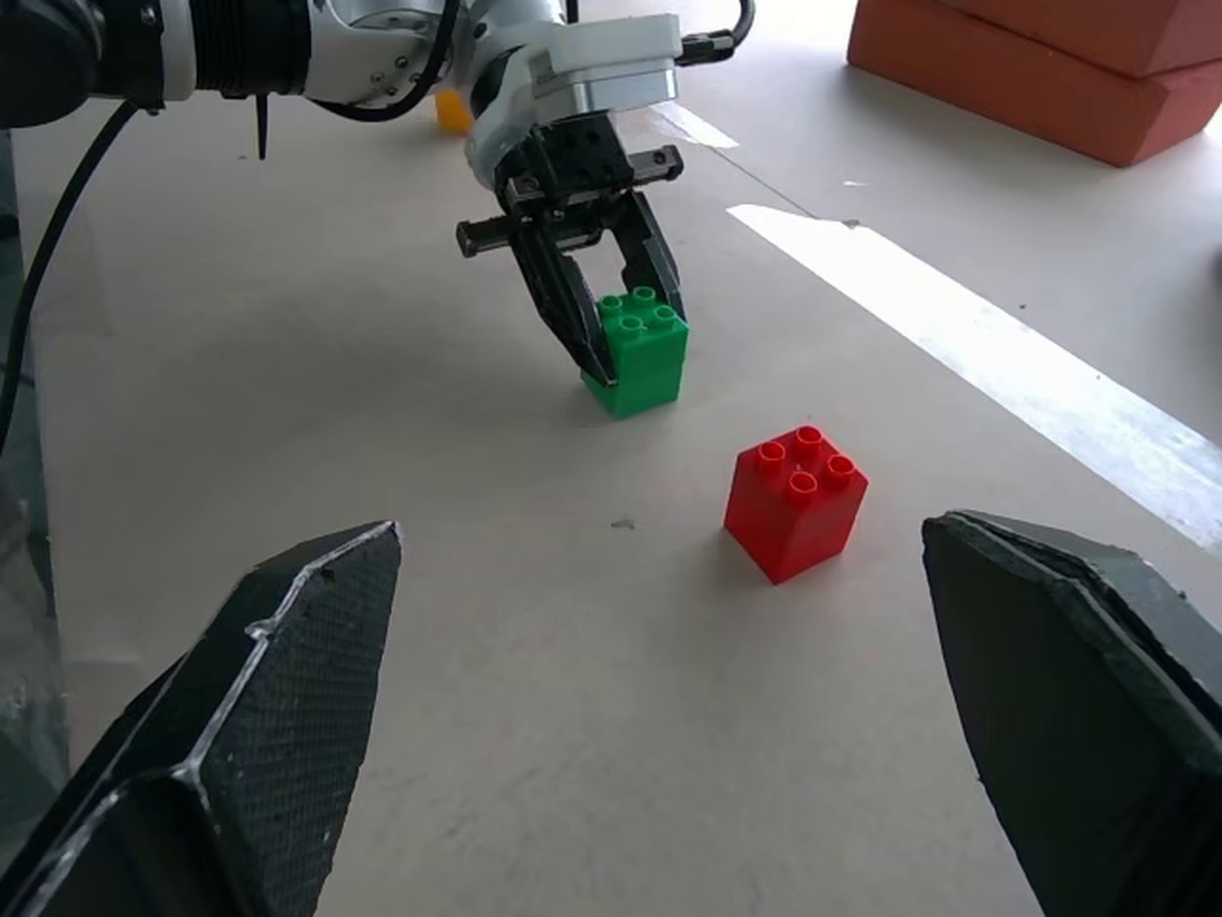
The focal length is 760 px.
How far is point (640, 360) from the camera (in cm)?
28.9
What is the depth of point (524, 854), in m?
0.183
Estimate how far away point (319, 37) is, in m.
0.294
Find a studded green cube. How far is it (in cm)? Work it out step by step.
Position in the image: (646, 333)
Edge pixels: (623, 416), (652, 290)
Size in pixels = √((652 - 623)² + (416 - 290)²) = 129 px
Real size ≈ 5.1 cm
Distance from the camera = focal length × real size / size in pixels = 760 × 5.1 / 129 = 30.0 cm
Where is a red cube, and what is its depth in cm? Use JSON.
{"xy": [795, 495], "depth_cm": 22.7}
